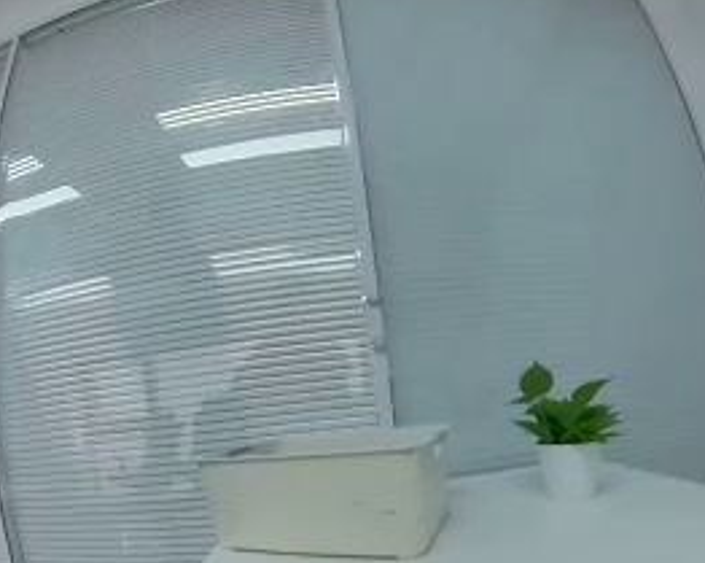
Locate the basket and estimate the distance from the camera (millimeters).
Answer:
(324, 491), 457 millimeters

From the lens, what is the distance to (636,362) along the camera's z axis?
35.04 inches

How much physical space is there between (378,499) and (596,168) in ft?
3.451

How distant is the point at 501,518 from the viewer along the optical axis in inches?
19.74

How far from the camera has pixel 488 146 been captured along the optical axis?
1.047m

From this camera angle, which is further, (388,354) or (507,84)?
(507,84)

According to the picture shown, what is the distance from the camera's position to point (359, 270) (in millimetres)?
956

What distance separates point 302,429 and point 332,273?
1.202 feet

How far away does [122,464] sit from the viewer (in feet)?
2.753

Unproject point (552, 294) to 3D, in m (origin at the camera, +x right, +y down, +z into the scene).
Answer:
(0.484, 0.015, 0.937)

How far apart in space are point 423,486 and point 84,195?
3.720 ft

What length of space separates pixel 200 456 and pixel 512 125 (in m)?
1.153

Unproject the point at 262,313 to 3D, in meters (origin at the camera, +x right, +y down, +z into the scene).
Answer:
(-0.209, 0.070, 0.935)

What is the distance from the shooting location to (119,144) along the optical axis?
1079mm

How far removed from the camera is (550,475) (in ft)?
1.796

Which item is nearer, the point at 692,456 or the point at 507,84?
the point at 692,456

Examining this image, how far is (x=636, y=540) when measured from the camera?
1.133ft

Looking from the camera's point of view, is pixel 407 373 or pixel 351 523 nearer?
pixel 351 523
